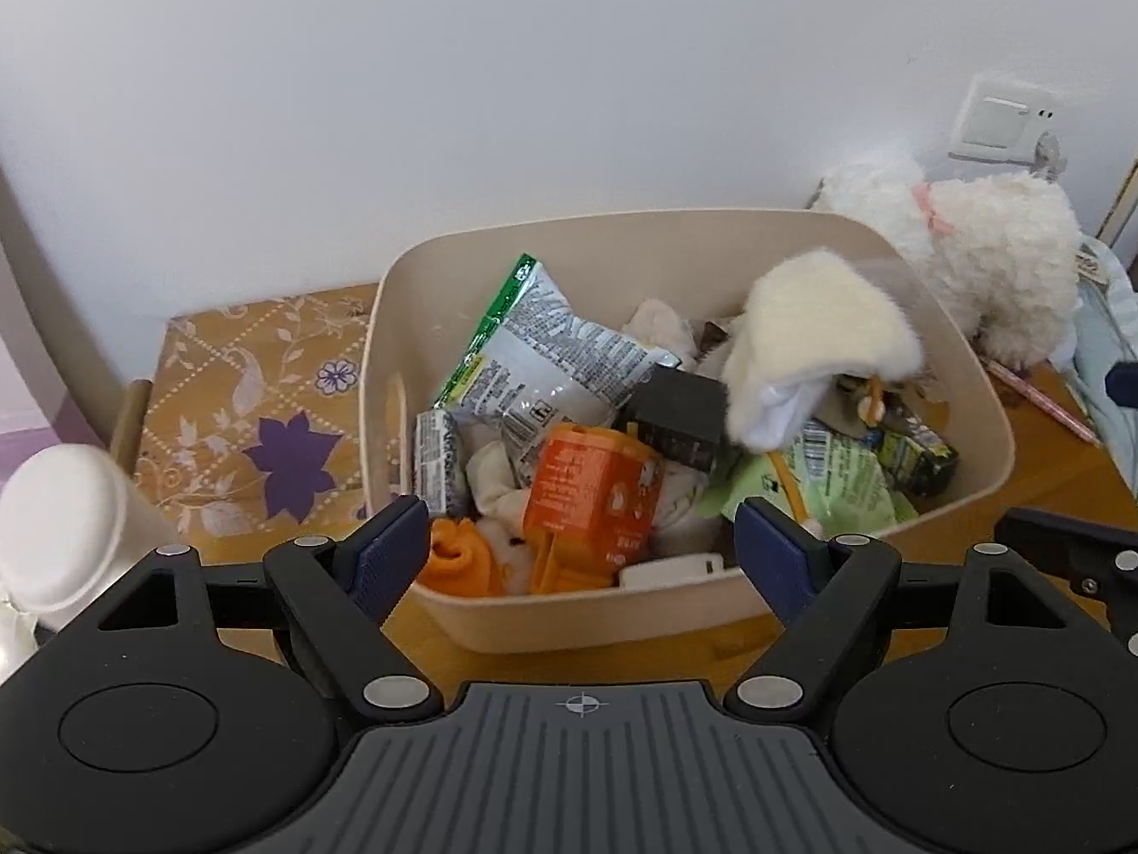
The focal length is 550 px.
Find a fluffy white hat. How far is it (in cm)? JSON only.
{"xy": [820, 345], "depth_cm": 22.2}
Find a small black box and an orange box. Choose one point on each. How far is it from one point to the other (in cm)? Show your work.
Small black box: at (675, 425), depth ≈ 25.7 cm
Orange box: at (591, 493), depth ≈ 23.5 cm
Gap across the image ≈ 4.9 cm
Depth gap = 25.7 - 23.5 = 2.2 cm
Straight-line distance = √(gap across the image² + depth gap²) = √(4.9² + 2.2²) = 5.4 cm
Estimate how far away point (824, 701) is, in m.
0.056
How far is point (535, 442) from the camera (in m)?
0.273
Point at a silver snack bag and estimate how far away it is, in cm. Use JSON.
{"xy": [540, 357], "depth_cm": 27.2}
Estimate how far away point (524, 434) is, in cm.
27.3
